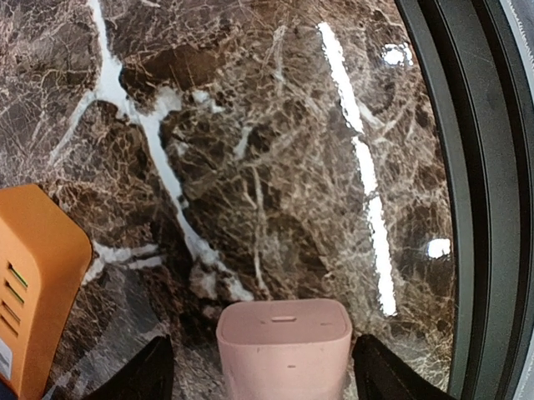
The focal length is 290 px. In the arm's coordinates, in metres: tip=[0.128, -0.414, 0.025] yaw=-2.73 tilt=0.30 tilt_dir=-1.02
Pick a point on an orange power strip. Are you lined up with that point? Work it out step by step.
Orange power strip: at (45, 249)
Going straight down, the gripper lands at: (266, 352)
Offset right in the picture: about -0.074 m
Offset up in the picture: about 0.041 m
Picture right, in the arm's axes = (cos(yaw), sin(yaw)) = (cos(-2.73), sin(-2.73)) = (-0.916, -0.400)
Picture up, in the arm's axes = (-sin(yaw), cos(yaw)) = (0.400, -0.916)
Move = offset right * picture right + offset up * picture up = -0.074 * (-0.916, -0.400) + 0.041 * (0.400, -0.916) = (0.084, -0.008) m
New position = tip + move = (0.128, -0.414) + (0.084, -0.008) = (0.212, -0.422) m
Distance to move = sqrt(0.084^2 + (-0.008)^2) = 0.084 m
Lined up (within 0.02 m)? 0.084 >= 0.02, so no
